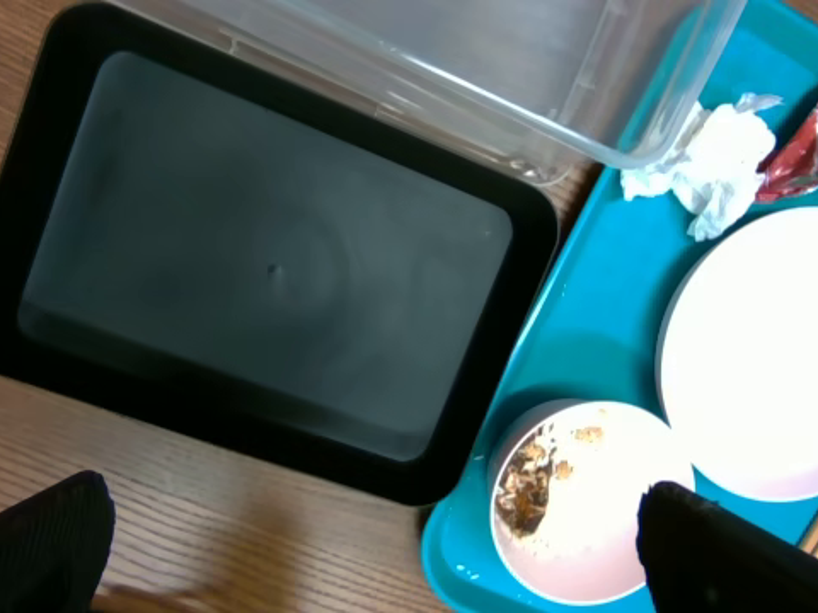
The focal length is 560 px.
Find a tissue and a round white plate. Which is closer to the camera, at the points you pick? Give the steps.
Tissue: pixel (708, 169), depth ≈ 31.2 cm
Round white plate: pixel (791, 348), depth ≈ 35.7 cm
Comparison: 31.2 < 35.7
Closer: tissue
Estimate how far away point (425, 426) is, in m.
0.339
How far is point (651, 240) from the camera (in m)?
0.341
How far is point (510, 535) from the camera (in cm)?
33.0
